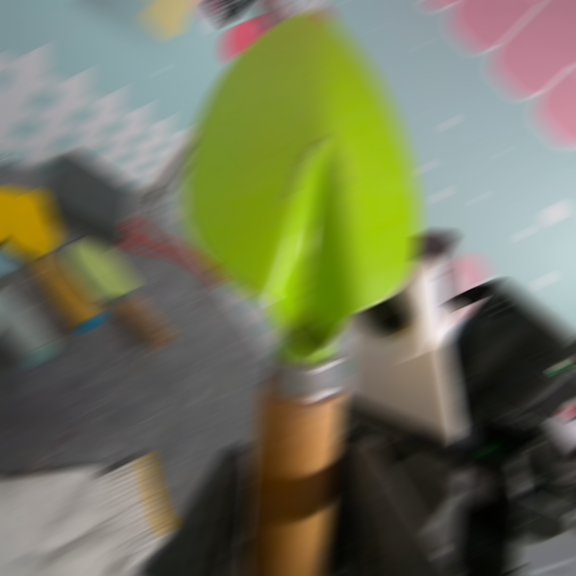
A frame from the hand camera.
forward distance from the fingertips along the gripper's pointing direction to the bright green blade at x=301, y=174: 0.015m
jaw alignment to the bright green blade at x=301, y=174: 0.002m to the right and 0.074m up
